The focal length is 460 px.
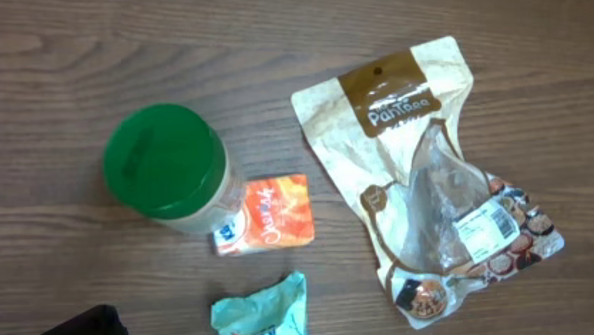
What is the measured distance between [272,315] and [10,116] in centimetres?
23.2

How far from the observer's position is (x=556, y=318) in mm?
418

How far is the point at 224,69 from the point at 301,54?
2.57 inches

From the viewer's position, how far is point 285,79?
389 mm

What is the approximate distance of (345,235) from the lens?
385 millimetres

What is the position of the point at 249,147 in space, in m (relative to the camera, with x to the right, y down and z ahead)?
(-0.036, -0.016, 0.378)

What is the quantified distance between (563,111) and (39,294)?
48.3cm

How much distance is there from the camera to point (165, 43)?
0.373 m

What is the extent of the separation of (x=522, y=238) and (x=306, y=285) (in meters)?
0.180

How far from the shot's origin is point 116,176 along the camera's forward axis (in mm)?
278

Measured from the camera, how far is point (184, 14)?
0.379m

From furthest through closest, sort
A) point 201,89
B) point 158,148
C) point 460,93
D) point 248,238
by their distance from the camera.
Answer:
1. point 460,93
2. point 201,89
3. point 248,238
4. point 158,148

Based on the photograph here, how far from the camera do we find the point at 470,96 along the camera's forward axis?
0.423m

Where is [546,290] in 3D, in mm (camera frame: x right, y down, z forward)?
(240, 118, 419)

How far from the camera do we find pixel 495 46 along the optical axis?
435 mm

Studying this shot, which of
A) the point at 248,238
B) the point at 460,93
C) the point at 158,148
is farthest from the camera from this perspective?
the point at 460,93

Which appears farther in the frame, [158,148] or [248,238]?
[248,238]

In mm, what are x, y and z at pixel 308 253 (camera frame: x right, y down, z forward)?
(10, 70, 378)

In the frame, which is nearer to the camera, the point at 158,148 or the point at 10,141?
the point at 158,148

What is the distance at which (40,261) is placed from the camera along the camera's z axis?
1.117 feet

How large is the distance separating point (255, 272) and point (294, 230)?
0.050 metres

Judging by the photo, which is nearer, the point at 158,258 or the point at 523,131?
the point at 158,258

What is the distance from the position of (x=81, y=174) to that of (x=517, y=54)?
0.402 meters
